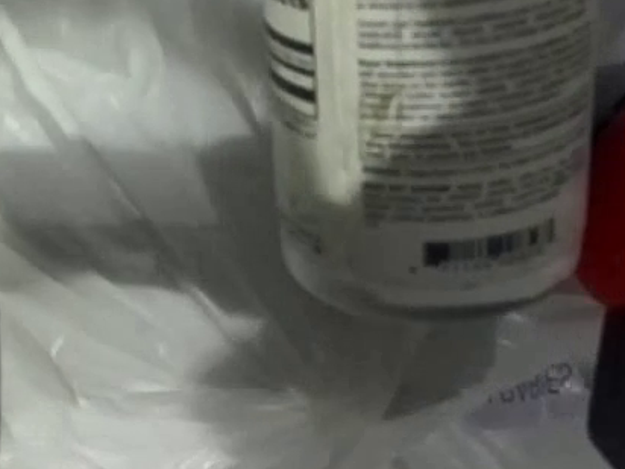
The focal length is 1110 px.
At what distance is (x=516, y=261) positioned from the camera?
16.4 cm

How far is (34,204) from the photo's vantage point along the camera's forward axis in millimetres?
189

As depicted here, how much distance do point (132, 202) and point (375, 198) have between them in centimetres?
5.2

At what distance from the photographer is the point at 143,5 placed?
17.5 centimetres

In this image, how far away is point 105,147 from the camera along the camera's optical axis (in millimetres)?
185

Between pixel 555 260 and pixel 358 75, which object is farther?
pixel 555 260

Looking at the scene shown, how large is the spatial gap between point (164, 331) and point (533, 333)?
6.3cm

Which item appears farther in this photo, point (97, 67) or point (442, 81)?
point (97, 67)

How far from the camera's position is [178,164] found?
187mm

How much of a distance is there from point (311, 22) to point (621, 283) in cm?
7.0

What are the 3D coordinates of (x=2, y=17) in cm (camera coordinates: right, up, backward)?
(-5.0, 3.6, -17.5)

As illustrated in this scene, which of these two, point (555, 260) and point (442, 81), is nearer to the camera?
point (442, 81)

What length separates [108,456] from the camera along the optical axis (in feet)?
0.690

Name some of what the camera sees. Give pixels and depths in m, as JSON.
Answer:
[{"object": "white bottle", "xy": [434, 90], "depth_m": 0.147}]

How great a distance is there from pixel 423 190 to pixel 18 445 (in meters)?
0.099

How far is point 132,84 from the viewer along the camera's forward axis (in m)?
0.181

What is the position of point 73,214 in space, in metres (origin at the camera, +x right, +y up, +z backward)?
(-0.042, 0.003, -0.191)

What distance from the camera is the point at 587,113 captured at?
0.162 metres
